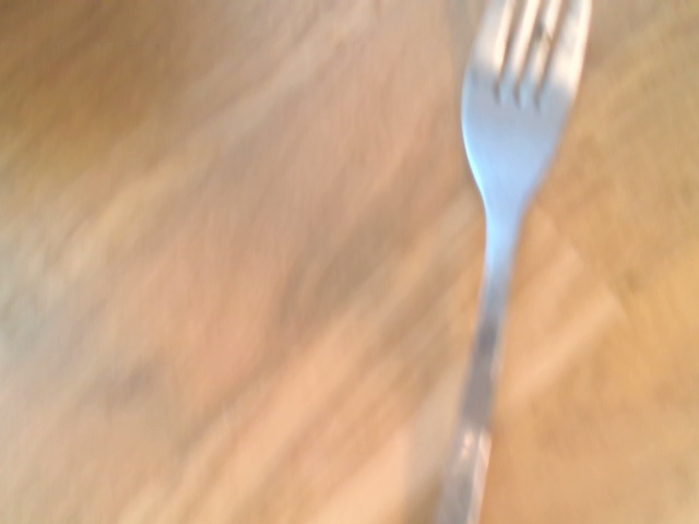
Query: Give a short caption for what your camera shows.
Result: Blurry metal fork on wood
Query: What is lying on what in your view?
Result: A fork is lying on a wooden surface.
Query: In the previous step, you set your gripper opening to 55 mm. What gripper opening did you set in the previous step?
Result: 55 mm
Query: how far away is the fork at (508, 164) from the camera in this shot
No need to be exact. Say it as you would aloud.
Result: Eighteen centimetres
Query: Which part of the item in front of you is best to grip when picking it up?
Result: The handle, away from the tines
